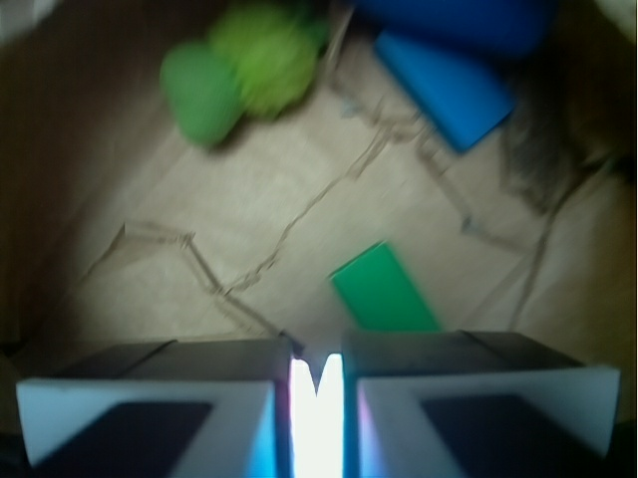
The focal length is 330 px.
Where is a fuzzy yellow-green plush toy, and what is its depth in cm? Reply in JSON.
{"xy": [261, 48], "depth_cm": 12.5}
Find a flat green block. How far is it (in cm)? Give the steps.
Pixel: (384, 291)
Endpoints: (356, 320), (413, 283)
Size in pixels = √((413 - 356)² + (320 - 283)²) = 68 px
Real size ≈ 3.0 cm
Depth = focal length · real size / size in pixels = 330 · 3.0 / 68 = 14.6 cm
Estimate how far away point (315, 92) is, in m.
0.155
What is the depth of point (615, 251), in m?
0.146
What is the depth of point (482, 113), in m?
0.139
